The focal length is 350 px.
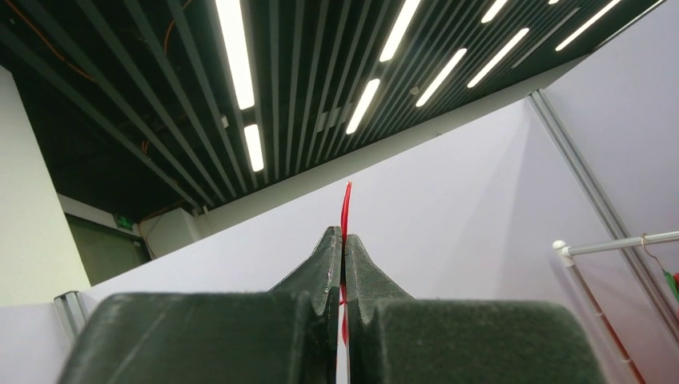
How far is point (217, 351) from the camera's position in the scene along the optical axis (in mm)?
31

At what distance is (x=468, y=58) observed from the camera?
3289 mm

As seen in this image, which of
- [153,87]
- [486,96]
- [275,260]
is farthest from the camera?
[486,96]

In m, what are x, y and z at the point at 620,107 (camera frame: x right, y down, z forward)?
(0.629, -0.202, 0.782)

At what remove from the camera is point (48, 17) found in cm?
131.9

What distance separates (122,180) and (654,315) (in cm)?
311.3

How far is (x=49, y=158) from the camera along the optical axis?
80.90 inches

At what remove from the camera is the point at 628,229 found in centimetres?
86.4

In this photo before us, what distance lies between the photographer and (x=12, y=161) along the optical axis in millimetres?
1152

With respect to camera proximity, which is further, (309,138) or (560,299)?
(309,138)

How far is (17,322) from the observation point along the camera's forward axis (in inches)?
20.48

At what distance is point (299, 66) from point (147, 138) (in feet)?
3.819

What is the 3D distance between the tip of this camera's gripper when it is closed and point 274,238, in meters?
0.622

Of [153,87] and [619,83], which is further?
[153,87]

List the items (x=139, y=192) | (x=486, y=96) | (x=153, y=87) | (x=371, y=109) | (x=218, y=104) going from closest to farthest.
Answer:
(x=153, y=87)
(x=218, y=104)
(x=139, y=192)
(x=371, y=109)
(x=486, y=96)

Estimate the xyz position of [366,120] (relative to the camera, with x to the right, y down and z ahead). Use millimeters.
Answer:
(214, -778, 3587)

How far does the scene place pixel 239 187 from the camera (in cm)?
374.4

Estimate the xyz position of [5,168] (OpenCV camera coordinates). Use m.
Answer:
(-1.104, -0.088, 1.109)

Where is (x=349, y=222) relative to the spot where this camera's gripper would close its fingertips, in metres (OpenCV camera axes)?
(0.010, 0.045, 0.652)

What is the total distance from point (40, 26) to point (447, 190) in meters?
1.697

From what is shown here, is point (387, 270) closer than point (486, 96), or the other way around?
point (387, 270)

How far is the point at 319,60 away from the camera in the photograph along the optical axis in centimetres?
246.6

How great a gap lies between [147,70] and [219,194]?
1983 mm

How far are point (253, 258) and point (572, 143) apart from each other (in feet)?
2.832

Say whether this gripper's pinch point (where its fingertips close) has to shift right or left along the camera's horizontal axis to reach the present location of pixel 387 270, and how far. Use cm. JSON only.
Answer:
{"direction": "right", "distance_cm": 9.7}

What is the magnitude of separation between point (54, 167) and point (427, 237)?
2431mm

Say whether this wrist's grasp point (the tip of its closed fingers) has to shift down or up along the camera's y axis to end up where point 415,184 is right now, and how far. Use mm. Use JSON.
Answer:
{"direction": "up", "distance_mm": 46}
